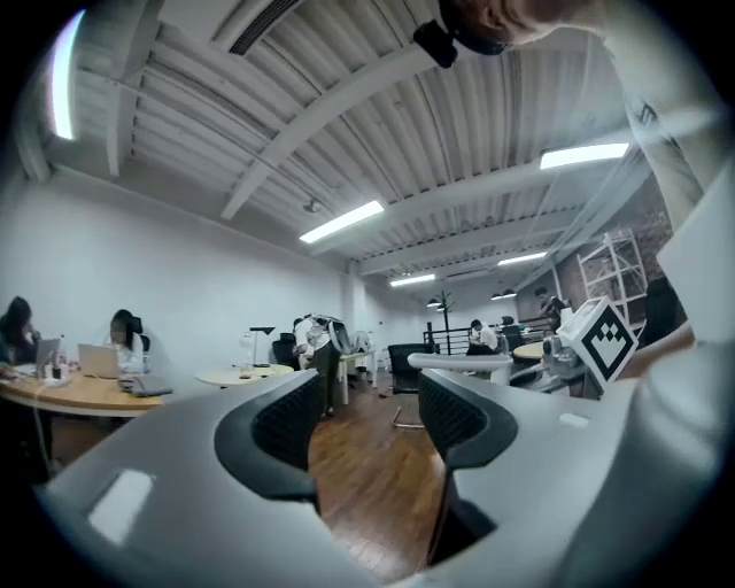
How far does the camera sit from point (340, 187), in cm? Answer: 204.6 cm
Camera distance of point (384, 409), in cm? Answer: 209.0 cm
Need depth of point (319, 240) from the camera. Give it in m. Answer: 3.068 m
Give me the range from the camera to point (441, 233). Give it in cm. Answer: 331.6 cm
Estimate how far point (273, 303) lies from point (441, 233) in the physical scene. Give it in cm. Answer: 337.5 cm
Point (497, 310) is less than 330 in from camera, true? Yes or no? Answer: yes
